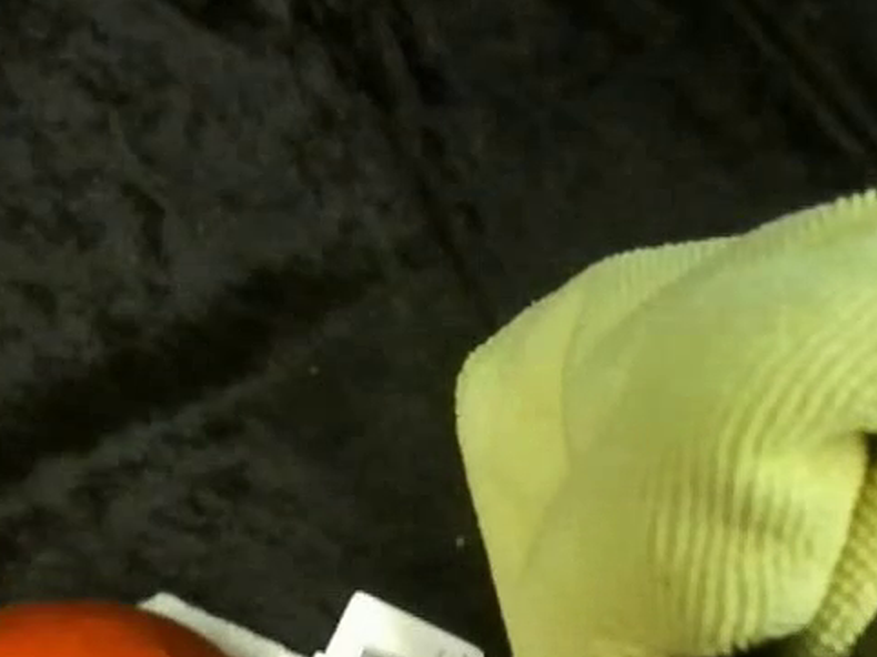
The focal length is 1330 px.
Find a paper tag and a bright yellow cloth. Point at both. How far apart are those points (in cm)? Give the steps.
Paper tag: at (404, 650), depth ≈ 30.1 cm
Bright yellow cloth: at (808, 417), depth ≈ 13.4 cm
Difference in the image plane ≈ 7.3 cm
Depth difference = 30.1 - 13.4 = 16.7 cm
Total distance = √(difference in the image plane² + depth difference²) = √(7.3² + 16.7²) = 18.2 cm
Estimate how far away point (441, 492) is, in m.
0.295
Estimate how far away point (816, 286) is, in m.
0.136
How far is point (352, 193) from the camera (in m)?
0.278
